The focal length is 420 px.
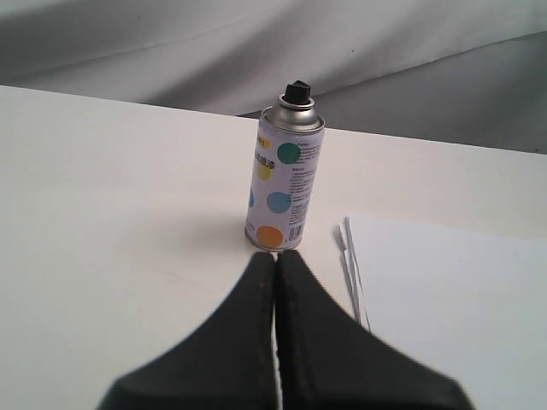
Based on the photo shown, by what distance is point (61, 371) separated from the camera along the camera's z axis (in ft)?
0.930

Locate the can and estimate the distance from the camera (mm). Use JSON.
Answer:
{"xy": [284, 183], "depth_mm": 375}

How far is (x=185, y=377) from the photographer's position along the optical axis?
2.49 inches

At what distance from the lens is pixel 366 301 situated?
367 mm

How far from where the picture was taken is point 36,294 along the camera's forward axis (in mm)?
336

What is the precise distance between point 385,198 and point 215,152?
23.3 cm

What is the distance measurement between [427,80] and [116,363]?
86.0cm

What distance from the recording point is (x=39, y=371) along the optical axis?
28.1 centimetres

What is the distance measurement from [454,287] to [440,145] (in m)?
0.354

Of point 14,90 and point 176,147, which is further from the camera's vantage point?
point 14,90

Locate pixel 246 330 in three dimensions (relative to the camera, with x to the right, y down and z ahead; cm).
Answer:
(-0.5, 2.7, 7.9)

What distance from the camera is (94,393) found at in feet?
0.895

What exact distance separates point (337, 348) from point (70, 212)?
0.416 meters

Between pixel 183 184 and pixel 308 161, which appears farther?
pixel 183 184

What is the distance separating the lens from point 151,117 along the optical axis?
648mm

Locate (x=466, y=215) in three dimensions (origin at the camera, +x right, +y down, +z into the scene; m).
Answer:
(0.236, 0.036, 0.516)

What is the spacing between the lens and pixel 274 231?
0.401 metres

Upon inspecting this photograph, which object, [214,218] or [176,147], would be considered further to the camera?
[176,147]
